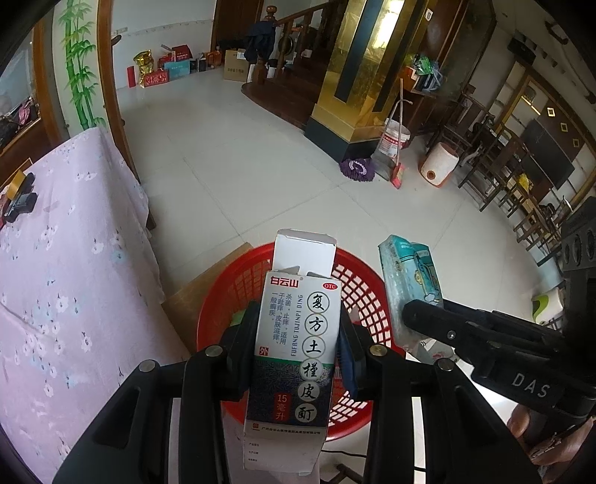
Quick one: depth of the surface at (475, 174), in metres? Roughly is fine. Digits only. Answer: 2.4
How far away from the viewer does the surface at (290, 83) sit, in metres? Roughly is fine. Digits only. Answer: 2.1
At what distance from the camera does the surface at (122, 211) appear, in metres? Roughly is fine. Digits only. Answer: 0.3
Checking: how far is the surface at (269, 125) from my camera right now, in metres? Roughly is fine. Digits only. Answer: 1.9
